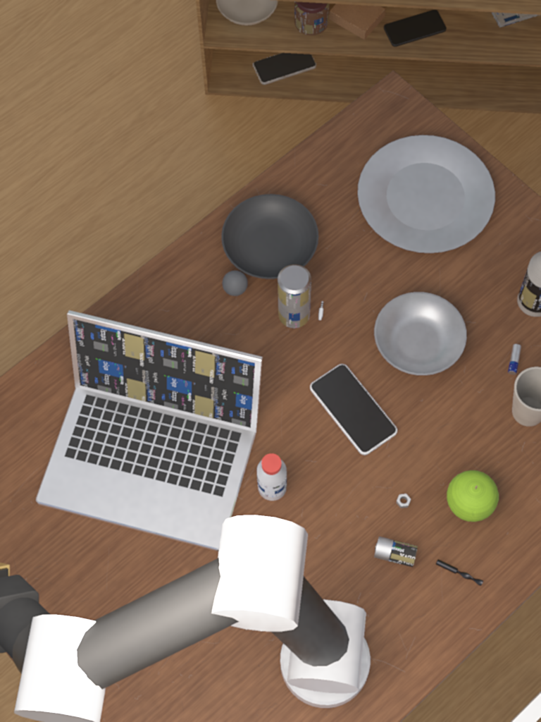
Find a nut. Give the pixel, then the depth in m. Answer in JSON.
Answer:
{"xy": [406, 498], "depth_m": 2.029}

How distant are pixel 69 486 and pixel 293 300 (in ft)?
1.518

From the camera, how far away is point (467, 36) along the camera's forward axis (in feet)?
10.085

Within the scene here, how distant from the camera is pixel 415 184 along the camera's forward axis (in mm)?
2266

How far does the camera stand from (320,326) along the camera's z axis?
2160 mm

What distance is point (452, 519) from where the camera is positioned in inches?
79.51

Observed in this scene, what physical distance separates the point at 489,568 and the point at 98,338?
2.295 ft

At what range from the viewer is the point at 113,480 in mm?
2041

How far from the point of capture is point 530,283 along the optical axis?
2.080 metres

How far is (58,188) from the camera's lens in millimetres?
3142

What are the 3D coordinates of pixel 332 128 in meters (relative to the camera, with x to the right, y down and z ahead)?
(0.112, -0.418, 2.321)

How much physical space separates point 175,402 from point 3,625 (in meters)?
0.559

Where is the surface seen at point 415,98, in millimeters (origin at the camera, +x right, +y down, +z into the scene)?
(265, -478, 2345)

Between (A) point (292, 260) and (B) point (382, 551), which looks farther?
(A) point (292, 260)

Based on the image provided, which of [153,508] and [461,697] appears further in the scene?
[461,697]

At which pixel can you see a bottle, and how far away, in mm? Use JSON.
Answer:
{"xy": [272, 477], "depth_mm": 1954}

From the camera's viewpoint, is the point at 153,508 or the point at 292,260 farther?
the point at 292,260

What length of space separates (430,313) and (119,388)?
531 mm

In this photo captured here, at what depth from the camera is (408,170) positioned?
2277mm
